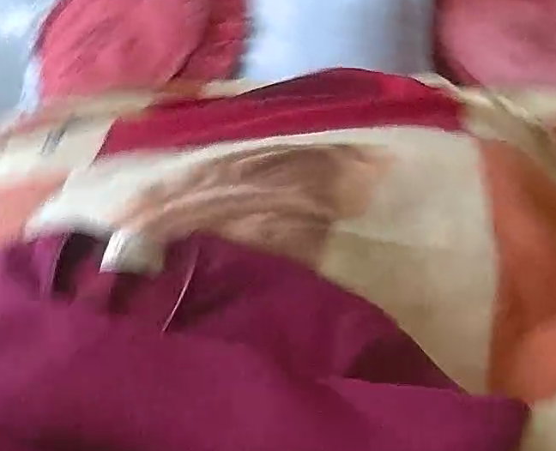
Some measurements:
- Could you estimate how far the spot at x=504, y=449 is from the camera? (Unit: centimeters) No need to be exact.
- approx. 14 cm
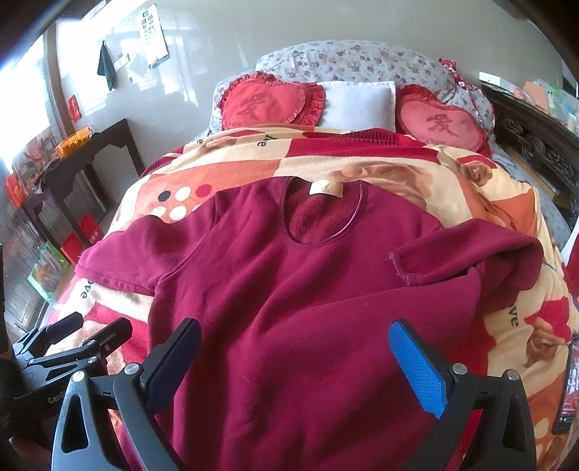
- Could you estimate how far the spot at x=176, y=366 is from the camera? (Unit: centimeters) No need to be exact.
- approx. 8 cm
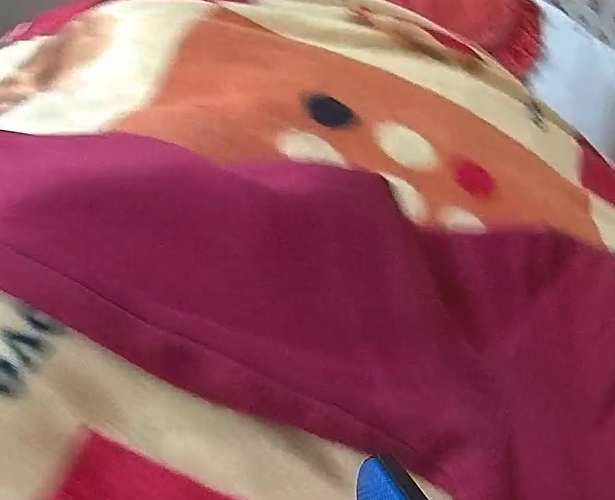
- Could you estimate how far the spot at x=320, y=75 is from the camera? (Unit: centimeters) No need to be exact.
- approx. 32 cm
